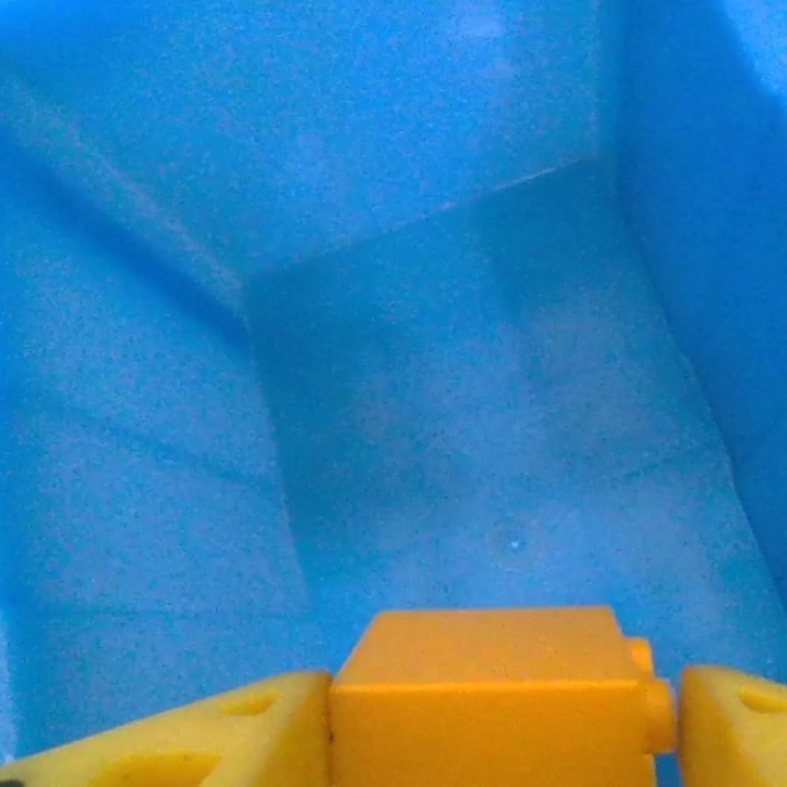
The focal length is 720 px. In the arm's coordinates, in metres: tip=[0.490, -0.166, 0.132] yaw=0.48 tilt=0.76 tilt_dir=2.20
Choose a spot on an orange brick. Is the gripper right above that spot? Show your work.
Orange brick: at (493, 749)
Going straight down, the gripper lands at: (502, 709)
Gap right in the image ≈ 0.000 m
Gap up in the image ≈ -0.004 m
Image right, in the arm's axes = (cos(yaw), sin(yaw)) = (cos(0.48), sin(0.48)) = (0.887, 0.462)
Image up, in the arm's axes = (-sin(yaw), cos(yaw)) = (-0.462, 0.887)
Move = gap right · image right + gap up · image up = 0.000 · (0.887, 0.462) + (-0.004) · (-0.462, 0.887) = (0.002, -0.004) m
New position = tip + move = (0.490, -0.166) + (0.002, -0.004) = (0.492, -0.170) m
Length of the move = √(0.002² + (-0.004)²) = 0.004 m
Lined up (within 0.02 m)? 0.004 < 0.02, so yes
